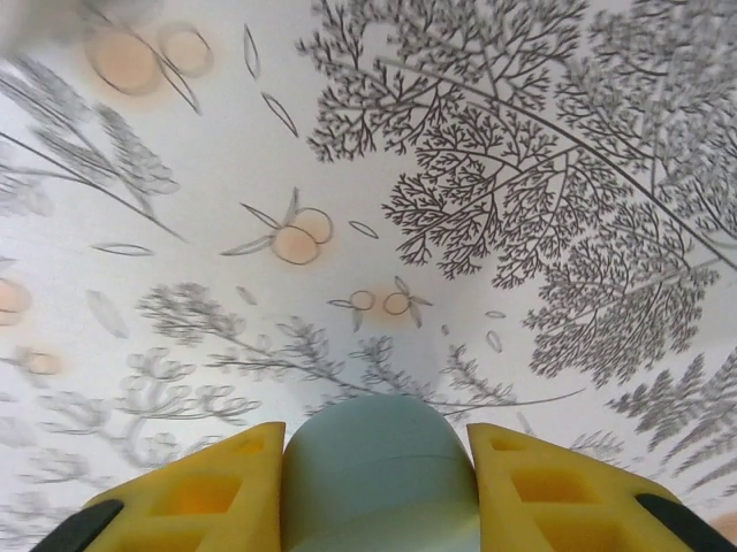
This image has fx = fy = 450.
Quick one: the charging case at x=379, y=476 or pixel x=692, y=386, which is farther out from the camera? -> pixel x=692, y=386
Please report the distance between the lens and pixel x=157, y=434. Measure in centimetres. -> 12.7 cm
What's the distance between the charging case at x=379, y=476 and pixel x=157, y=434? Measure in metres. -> 0.080 m
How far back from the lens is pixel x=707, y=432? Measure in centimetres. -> 16.9 cm
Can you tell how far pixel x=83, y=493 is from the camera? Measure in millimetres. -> 135 mm
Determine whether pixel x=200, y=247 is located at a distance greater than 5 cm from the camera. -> yes
